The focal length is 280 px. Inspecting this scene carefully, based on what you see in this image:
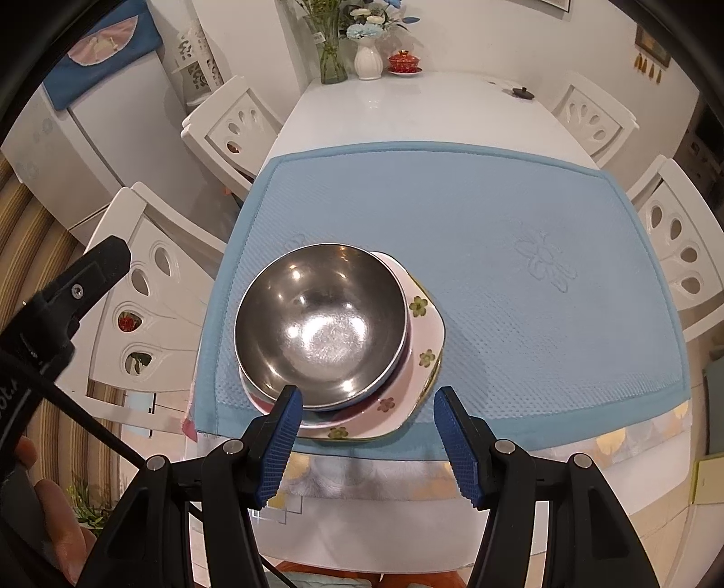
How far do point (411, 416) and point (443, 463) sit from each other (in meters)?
0.055

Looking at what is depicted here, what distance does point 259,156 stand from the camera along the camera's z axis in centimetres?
56.0

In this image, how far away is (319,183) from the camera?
0.394 metres

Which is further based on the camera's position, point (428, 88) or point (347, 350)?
point (428, 88)

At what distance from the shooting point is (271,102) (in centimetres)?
63.2

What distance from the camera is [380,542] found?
7.97 inches

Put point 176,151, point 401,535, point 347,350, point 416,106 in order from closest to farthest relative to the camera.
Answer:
point 347,350
point 401,535
point 416,106
point 176,151

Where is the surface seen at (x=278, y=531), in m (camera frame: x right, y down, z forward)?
(-0.087, 0.211, 0.213)

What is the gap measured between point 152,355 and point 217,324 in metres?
0.134

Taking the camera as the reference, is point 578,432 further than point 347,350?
Yes

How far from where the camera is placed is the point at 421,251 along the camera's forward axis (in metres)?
0.321

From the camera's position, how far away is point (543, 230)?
0.317 meters

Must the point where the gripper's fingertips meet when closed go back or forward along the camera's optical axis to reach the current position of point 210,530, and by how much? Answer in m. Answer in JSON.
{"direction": "back", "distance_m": 0.085}

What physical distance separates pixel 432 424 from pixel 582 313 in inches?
9.00

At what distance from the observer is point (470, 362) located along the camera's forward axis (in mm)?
263

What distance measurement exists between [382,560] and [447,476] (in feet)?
0.352

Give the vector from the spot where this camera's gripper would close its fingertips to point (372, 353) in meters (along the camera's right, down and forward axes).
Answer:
(0.004, -0.017, 0.043)

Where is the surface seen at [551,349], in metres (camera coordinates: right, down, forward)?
(0.204, 0.031, 0.256)

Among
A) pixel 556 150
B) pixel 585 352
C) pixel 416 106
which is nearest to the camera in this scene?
pixel 585 352

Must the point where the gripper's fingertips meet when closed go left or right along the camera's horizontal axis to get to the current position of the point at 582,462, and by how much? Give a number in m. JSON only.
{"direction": "right", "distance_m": 0.066}

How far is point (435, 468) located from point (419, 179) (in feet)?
1.232

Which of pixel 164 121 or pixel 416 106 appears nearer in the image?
pixel 416 106

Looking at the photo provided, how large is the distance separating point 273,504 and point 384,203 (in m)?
0.387

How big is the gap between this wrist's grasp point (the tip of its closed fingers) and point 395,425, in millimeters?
89

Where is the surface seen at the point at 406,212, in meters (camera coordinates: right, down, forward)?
(0.056, -0.143, 0.349)

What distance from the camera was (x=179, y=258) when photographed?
1.277 ft

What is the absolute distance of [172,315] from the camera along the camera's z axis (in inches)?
14.35
